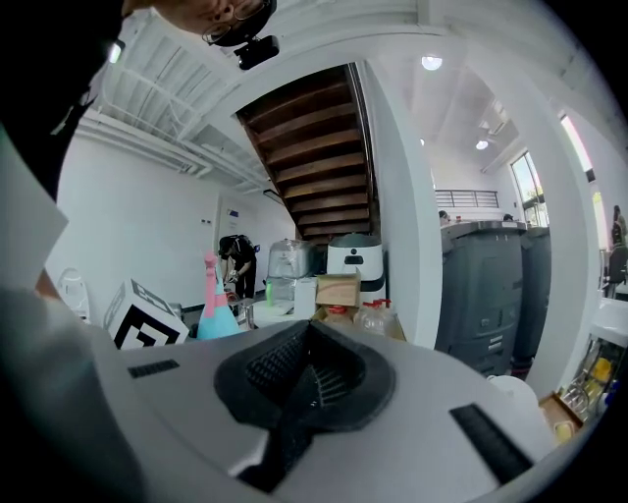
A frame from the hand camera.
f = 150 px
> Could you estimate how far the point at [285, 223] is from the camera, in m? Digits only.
4.12
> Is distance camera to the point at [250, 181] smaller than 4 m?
yes
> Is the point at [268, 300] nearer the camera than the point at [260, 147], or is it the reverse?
point at [268, 300]
